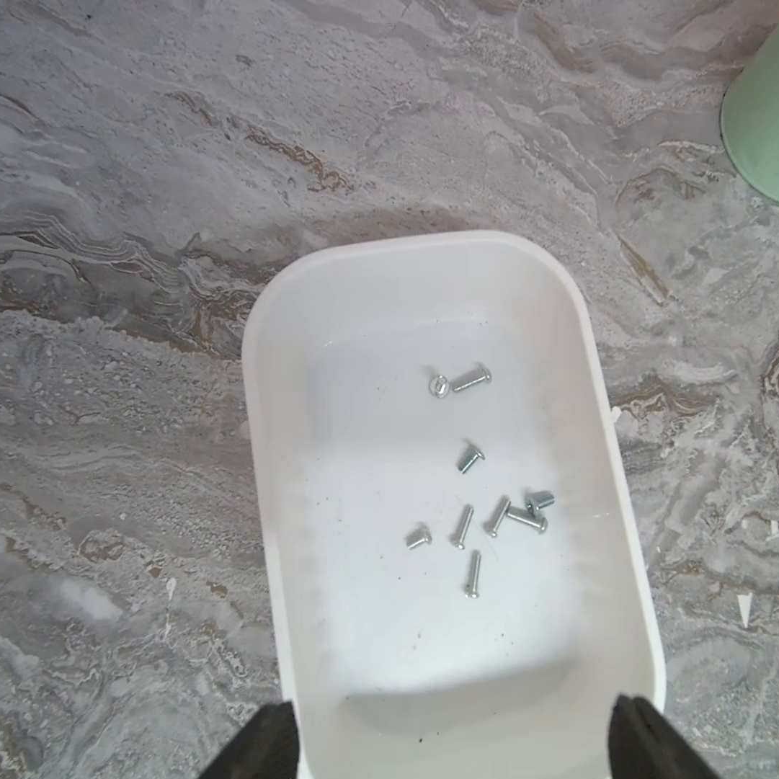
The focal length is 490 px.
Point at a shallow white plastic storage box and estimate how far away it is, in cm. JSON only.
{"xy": [453, 695], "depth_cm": 25.8}
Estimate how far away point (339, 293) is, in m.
0.25
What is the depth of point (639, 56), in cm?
33.3
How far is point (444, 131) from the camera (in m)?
0.31
